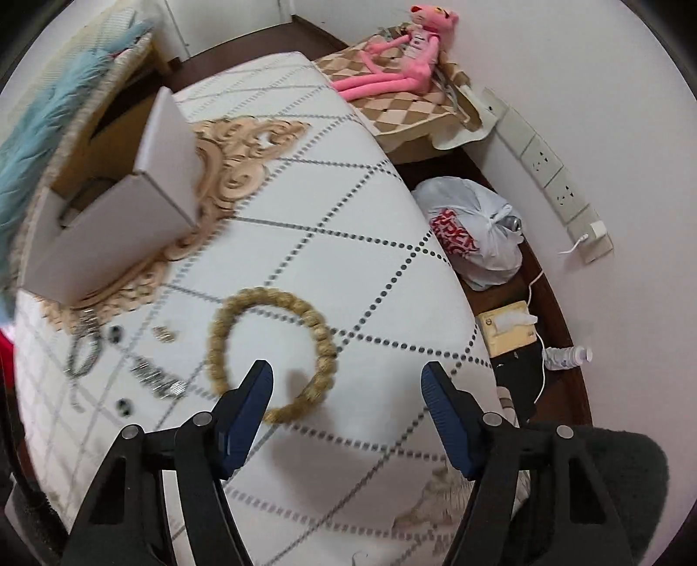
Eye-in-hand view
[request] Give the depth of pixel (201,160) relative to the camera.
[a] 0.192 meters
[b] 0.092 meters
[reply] [a]
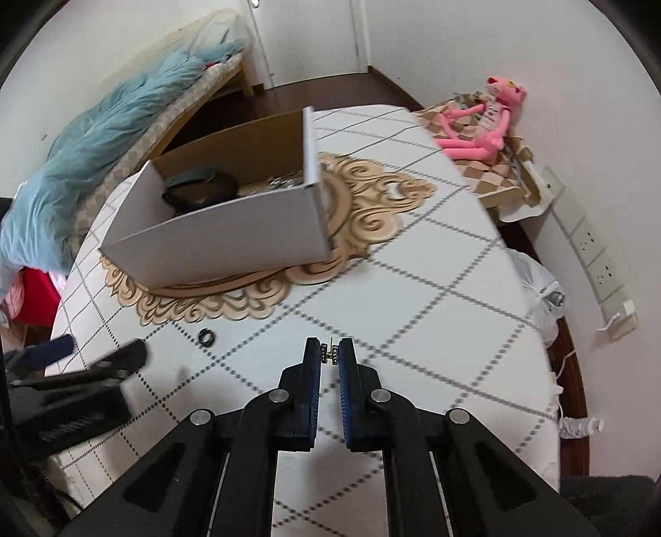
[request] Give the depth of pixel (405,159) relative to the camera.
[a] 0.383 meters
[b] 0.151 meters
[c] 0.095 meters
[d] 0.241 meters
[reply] [d]
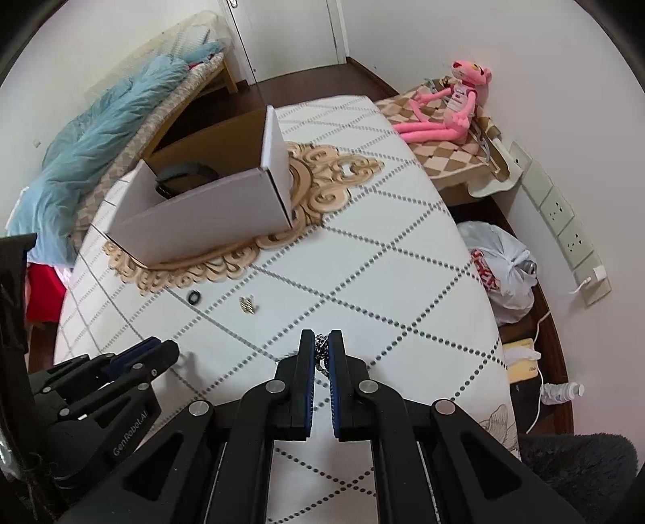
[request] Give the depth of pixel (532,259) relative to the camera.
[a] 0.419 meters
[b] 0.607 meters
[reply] [a]
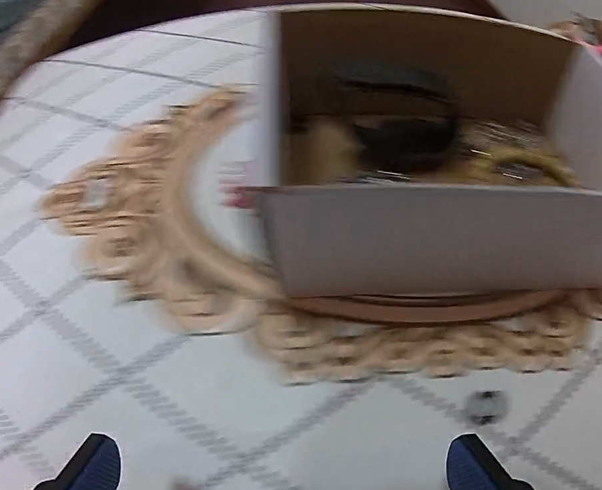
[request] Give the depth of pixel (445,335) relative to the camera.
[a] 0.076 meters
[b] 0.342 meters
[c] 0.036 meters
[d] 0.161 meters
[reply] [d]
